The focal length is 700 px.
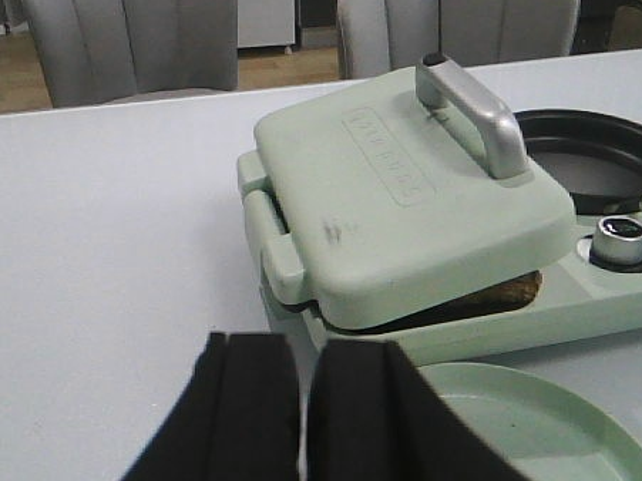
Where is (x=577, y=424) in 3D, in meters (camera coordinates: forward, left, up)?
(0.419, -0.151, -0.108)

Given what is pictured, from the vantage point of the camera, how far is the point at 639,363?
48.0cm

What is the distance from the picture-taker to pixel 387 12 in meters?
1.361

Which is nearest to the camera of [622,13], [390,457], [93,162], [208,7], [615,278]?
[390,457]

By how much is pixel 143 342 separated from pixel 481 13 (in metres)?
1.133

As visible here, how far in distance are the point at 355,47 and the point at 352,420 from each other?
1.269 meters

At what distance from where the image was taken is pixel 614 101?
0.878m

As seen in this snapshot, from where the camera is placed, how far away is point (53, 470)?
0.410 m

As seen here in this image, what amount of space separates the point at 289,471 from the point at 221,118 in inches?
31.16

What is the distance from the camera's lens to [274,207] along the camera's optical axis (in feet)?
1.664

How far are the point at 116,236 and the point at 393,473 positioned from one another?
0.571m

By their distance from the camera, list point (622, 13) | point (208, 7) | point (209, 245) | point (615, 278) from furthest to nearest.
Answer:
1. point (622, 13)
2. point (208, 7)
3. point (209, 245)
4. point (615, 278)

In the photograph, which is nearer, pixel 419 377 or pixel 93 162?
pixel 419 377

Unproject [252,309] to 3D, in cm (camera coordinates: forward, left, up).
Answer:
(53.2, 5.2, -5.3)

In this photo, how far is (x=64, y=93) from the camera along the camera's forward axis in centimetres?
155.6

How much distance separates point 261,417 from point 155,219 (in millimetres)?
577

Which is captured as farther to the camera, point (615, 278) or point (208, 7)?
point (208, 7)

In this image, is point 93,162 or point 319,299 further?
point 93,162

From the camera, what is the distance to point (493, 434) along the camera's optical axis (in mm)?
422

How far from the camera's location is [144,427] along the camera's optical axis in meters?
0.435

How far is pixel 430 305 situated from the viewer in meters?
0.412

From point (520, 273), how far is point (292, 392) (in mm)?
341

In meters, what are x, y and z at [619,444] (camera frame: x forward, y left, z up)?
(0.400, -0.167, -0.114)
